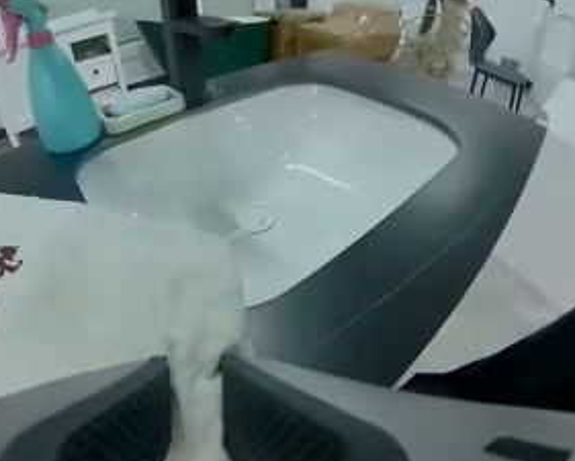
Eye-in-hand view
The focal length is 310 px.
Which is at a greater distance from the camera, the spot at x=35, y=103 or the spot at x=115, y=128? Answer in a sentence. I think the spot at x=115, y=128.
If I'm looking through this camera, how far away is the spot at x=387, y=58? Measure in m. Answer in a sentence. It's about 2.704 meters away.
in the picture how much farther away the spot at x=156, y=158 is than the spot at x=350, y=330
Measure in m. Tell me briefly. About 0.140 meters further away.
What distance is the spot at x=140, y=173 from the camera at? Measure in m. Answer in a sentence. The camera is 0.312 meters from the spot at x=140, y=173.
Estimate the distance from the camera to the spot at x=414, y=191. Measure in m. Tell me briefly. Maybe 0.315 meters.
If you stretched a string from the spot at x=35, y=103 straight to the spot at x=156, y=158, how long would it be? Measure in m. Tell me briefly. Roughly 0.164 meters.
